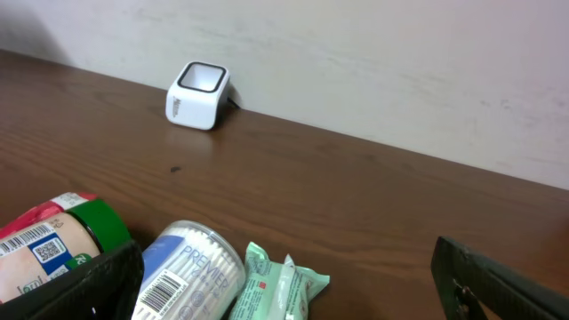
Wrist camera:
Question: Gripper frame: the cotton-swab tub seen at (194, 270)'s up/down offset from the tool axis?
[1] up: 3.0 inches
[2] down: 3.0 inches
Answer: 2

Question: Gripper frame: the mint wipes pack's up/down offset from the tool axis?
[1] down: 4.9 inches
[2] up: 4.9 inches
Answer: 1

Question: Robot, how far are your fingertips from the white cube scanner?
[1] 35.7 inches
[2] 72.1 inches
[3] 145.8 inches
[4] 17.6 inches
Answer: 4

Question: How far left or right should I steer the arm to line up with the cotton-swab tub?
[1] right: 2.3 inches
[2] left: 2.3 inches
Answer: 2

